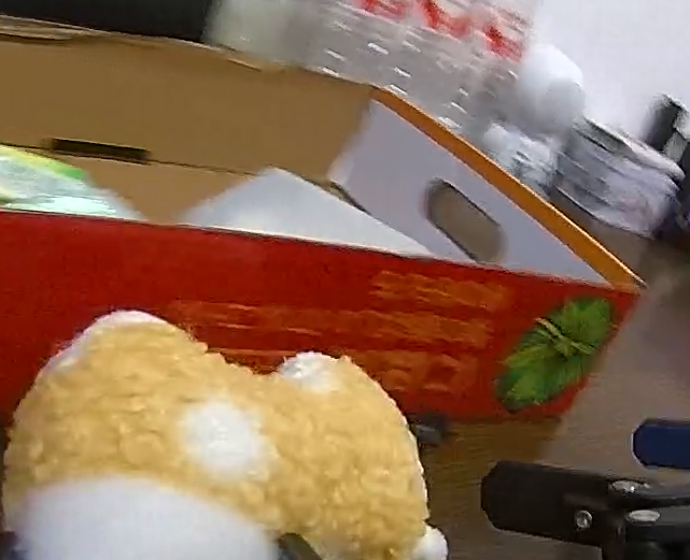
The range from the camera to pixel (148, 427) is 12.6 cm.
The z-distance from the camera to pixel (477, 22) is 61.0 cm.
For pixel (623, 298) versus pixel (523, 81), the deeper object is pixel (523, 81).
